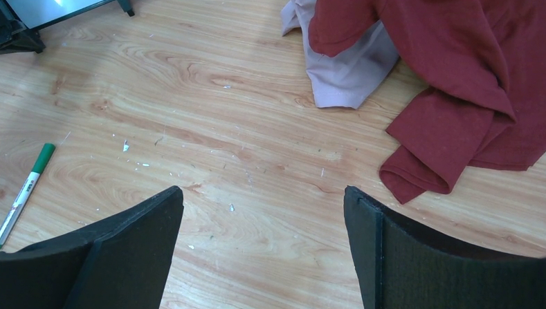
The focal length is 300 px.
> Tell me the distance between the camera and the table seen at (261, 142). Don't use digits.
fifteen inches
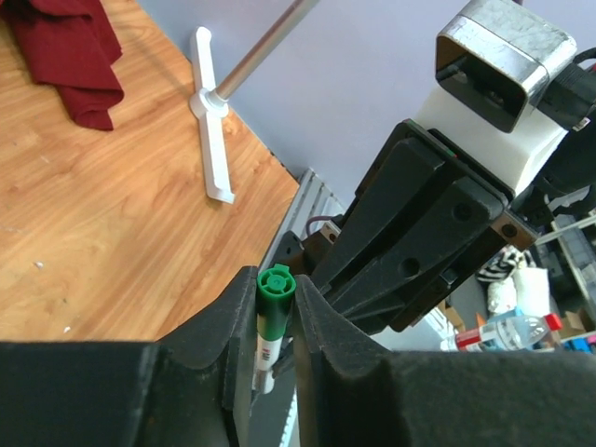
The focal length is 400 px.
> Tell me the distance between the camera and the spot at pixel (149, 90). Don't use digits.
twenty-two inches
